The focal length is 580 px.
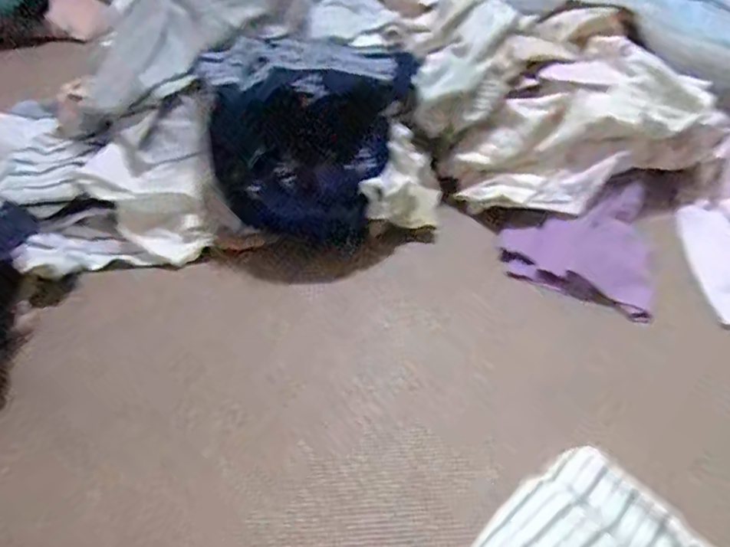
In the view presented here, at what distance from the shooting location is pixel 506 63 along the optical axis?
0.737 metres

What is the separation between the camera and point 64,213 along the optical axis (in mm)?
666

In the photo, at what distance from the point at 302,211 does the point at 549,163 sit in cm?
30.2

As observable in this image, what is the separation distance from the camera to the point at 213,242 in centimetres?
66.0

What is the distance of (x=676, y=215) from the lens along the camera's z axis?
0.691 m

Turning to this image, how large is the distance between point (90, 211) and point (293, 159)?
0.818ft

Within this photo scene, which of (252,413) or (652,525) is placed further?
(252,413)

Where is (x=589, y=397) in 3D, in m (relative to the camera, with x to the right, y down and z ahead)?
(0.194, 0.107, 0.496)

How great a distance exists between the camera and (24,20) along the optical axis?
4.516ft

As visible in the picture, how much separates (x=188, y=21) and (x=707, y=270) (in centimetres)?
71.6

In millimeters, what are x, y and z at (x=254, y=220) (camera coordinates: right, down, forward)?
(-126, -61, 658)

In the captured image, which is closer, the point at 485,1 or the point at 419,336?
the point at 419,336

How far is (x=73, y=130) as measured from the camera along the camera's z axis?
77.5cm

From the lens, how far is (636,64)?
737 millimetres

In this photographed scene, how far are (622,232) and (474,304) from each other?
0.199 m

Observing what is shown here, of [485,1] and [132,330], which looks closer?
[132,330]

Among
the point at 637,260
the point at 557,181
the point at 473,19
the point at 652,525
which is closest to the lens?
the point at 652,525

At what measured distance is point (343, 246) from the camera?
0.657m

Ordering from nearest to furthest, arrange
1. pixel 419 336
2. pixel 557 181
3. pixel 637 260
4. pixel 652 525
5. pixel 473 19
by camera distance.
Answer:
pixel 652 525
pixel 419 336
pixel 637 260
pixel 557 181
pixel 473 19

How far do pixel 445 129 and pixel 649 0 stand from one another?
0.756 meters

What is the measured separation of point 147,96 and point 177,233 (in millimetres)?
212

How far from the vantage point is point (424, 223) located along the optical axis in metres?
0.668

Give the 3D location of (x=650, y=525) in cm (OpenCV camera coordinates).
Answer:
(14.6, 12.8, 29.3)
